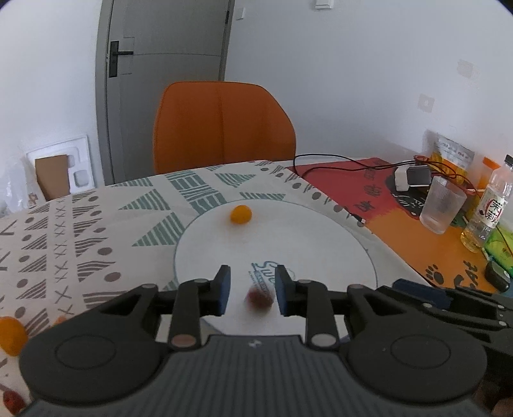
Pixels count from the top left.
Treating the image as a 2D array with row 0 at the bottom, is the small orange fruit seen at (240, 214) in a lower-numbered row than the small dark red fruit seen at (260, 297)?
No
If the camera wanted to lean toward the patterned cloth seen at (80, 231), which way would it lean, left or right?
Left
